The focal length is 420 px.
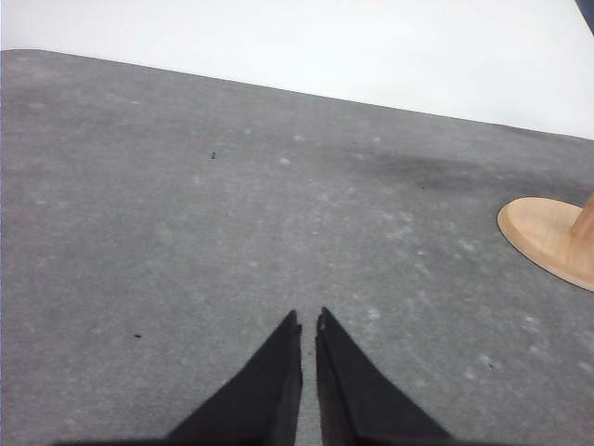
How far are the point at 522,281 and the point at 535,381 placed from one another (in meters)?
0.110

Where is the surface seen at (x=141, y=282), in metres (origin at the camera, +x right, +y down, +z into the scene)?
(-0.112, 0.040, 0.284)

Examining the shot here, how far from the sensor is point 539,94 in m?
0.721

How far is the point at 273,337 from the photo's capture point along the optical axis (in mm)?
103

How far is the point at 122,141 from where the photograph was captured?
45.0 cm

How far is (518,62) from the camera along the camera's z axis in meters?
0.689

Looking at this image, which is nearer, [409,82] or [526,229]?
[526,229]

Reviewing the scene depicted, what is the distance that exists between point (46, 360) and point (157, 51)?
1.867ft

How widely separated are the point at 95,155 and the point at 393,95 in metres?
0.488

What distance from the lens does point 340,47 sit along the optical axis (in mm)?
671

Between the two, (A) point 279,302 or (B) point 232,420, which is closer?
(B) point 232,420

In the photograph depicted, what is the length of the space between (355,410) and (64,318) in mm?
233

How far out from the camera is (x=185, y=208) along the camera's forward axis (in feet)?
1.200

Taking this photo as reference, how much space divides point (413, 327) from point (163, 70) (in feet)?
1.916

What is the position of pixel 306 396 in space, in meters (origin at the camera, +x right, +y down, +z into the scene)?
(-0.001, 0.097, 0.237)

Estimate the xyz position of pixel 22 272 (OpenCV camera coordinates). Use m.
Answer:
(-0.185, 0.032, 0.273)

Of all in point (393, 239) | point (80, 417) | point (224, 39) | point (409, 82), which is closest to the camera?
point (80, 417)

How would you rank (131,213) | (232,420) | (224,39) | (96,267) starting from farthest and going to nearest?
(224,39) → (131,213) → (96,267) → (232,420)

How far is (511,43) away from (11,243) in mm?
713

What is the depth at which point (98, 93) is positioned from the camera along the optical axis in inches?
21.61

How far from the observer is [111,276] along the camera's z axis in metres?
0.285

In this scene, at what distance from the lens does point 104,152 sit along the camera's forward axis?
42.1cm
